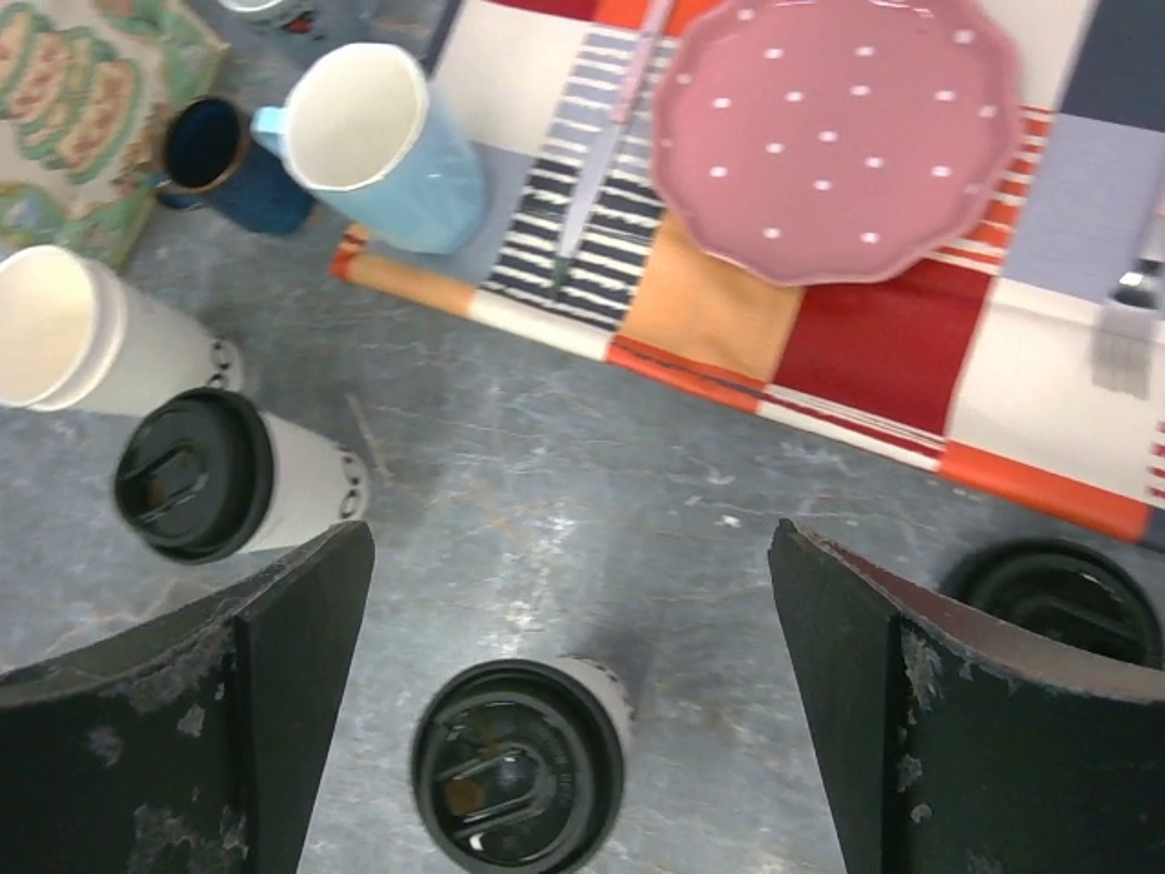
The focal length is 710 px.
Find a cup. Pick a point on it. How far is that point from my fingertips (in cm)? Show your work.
Where the fingertips would meet: at (570, 538), depth ≈ 14.9 cm
Cup: at (91, 345), depth ≈ 36.5 cm
Forward = object depth - fingertip depth = 36.5 - 14.9 = 21.6 cm
Right of the fingertips ≈ -25.1 cm
Down from the fingertips ≈ -6.9 cm
Straight-line distance = √(forward² + right² + down²) = √(21.6² + (-25.1)² + (-6.9)²) = 33.8 cm
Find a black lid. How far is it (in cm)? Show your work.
Pixel: (195, 472)
Opposite edges: (140, 535), (259, 415)
Apparent size = √((259 - 140)² + (535 - 415)²) = 169 px
Real size ≈ 8.2 cm
Distance = focal length · real size / apparent size = 710 · 8.2 / 169 = 34.4 cm
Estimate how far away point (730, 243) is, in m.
0.402
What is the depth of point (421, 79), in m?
0.350
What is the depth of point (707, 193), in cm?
41.1
